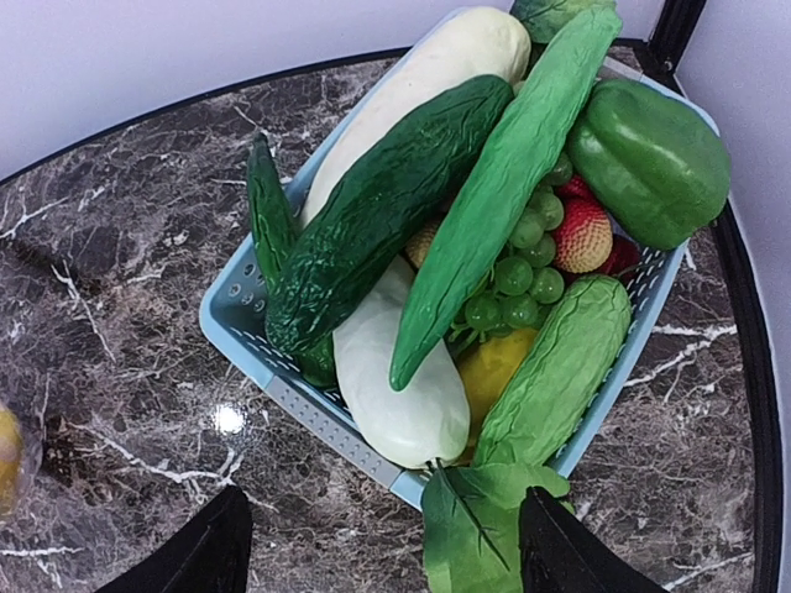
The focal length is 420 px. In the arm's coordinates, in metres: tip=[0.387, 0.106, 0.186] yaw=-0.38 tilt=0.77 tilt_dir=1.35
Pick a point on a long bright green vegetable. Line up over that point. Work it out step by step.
Long bright green vegetable: at (523, 147)
Spot straight below the gripper: (418, 474)
Offset right in the picture ≈ 0.055 m
Offset up in the picture ≈ 0.133 m
Picture right, in the arm's axes = (cos(yaw), sin(yaw)) = (cos(-0.38), sin(-0.38)) = (0.929, -0.371)
Picture up, in the arm's axes = (-sin(yaw), cos(yaw)) = (0.371, 0.929)
Move = offset right · picture right + offset up · picture up = 0.055 · (0.929, -0.371) + 0.133 · (0.371, 0.929) = (0.100, 0.103) m
New position = tip + move = (0.387, 0.106) + (0.100, 0.103) = (0.487, 0.209) m
Length of the move = √(0.100² + 0.103²) = 0.144 m
Lined up before the move (within 0.02 m)? 0.144 ≥ 0.02, so no
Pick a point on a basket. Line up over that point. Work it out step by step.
Basket: at (235, 299)
Spot straight below the gripper: (418, 474)
Offset right in the picture ≈ -0.107 m
Offset up in the picture ≈ 0.095 m
Picture right, in the arm's axes = (cos(yaw), sin(yaw)) = (cos(-0.38), sin(-0.38)) = (0.929, -0.371)
Picture up, in the arm's axes = (-sin(yaw), cos(yaw)) = (0.371, 0.929)
Move = offset right · picture right + offset up · picture up = -0.107 · (0.929, -0.371) + 0.095 · (0.371, 0.929) = (-0.064, 0.128) m
New position = tip + move = (0.387, 0.106) + (-0.064, 0.128) = (0.323, 0.234) m
Length of the move = √((-0.064)² + 0.128²) = 0.143 m
Lined up before the move (within 0.02 m)? 0.143 ≥ 0.02, so no
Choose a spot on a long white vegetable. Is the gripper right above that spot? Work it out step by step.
Long white vegetable: at (482, 42)
Spot straight below the gripper: (418, 474)
Offset right in the picture ≈ 0.050 m
Offset up in the picture ≈ 0.222 m
Picture right, in the arm's axes = (cos(yaw), sin(yaw)) = (cos(-0.38), sin(-0.38)) = (0.929, -0.371)
Picture up, in the arm's axes = (-sin(yaw), cos(yaw)) = (0.371, 0.929)
Move = offset right · picture right + offset up · picture up = 0.050 · (0.929, -0.371) + 0.222 · (0.371, 0.929) = (0.129, 0.188) m
New position = tip + move = (0.387, 0.106) + (0.129, 0.188) = (0.516, 0.294) m
Length of the move = √(0.129² + 0.188²) = 0.228 m
Lined up (within 0.02 m)? 0.228 ≥ 0.02, so no
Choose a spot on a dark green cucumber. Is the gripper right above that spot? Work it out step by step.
Dark green cucumber: at (418, 166)
Spot straight below the gripper: (418, 474)
Offset right in the picture ≈ 0.008 m
Offset up in the picture ≈ 0.130 m
Picture right, in the arm's axes = (cos(yaw), sin(yaw)) = (cos(-0.38), sin(-0.38)) = (0.929, -0.371)
Picture up, in the arm's axes = (-sin(yaw), cos(yaw)) = (0.371, 0.929)
Move = offset right · picture right + offset up · picture up = 0.008 · (0.929, -0.371) + 0.130 · (0.371, 0.929) = (0.056, 0.118) m
New position = tip + move = (0.387, 0.106) + (0.056, 0.118) = (0.443, 0.224) m
Length of the move = √(0.056² + 0.118²) = 0.131 m
Lined up (within 0.02 m)? 0.131 ≥ 0.02, so no
